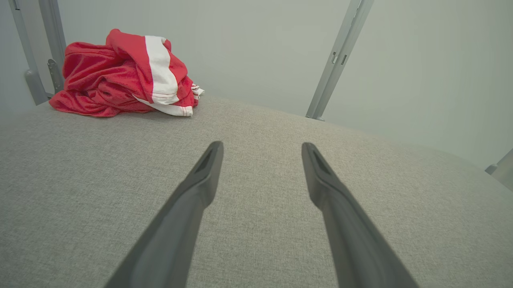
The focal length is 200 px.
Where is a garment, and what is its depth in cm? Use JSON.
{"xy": [125, 74], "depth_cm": 29.0}
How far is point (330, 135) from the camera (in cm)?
42.4
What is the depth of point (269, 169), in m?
0.286
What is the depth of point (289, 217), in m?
0.229
